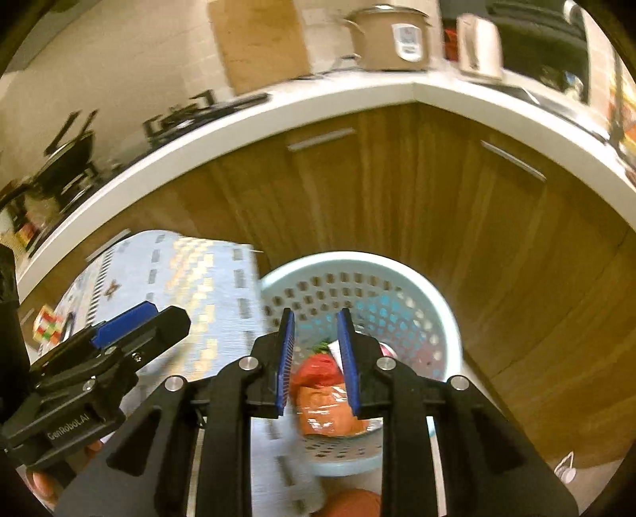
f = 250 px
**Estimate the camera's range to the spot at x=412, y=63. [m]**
0.516 m

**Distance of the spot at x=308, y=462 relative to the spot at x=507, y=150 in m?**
0.508 m

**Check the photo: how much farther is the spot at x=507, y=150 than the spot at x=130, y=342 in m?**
0.214 m

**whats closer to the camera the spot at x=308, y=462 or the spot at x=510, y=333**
the spot at x=308, y=462

